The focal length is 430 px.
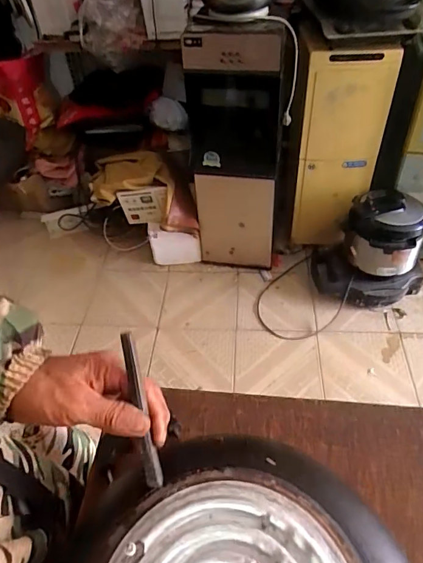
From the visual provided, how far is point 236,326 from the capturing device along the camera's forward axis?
1.669m

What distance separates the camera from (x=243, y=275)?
1842 mm

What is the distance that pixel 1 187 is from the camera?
2.040 m

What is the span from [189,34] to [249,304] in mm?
994

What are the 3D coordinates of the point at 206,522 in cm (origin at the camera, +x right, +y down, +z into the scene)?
(-0.4, 19.6, 36.0)

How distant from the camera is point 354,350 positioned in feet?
5.127

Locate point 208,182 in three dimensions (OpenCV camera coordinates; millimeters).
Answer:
(-9, -359, 1538)

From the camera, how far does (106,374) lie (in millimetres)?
379

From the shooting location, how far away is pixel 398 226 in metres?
1.448

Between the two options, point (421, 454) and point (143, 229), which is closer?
point (421, 454)

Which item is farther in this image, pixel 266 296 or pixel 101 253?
pixel 101 253

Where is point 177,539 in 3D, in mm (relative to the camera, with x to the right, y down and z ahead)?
(-27, 206, 354)

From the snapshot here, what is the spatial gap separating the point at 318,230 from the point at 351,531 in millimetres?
1572

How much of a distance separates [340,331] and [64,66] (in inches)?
66.27

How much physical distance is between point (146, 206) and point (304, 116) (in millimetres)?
689

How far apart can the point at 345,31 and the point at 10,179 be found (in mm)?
1587

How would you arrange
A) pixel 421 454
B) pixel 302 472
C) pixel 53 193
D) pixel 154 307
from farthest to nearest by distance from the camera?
pixel 53 193 → pixel 154 307 → pixel 421 454 → pixel 302 472

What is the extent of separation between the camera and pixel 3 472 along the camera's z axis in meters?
0.410

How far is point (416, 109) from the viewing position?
1.415 metres

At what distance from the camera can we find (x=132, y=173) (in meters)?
1.705

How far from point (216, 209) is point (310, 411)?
114.4cm

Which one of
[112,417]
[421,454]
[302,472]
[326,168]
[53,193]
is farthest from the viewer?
[53,193]

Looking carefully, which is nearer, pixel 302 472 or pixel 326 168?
pixel 302 472
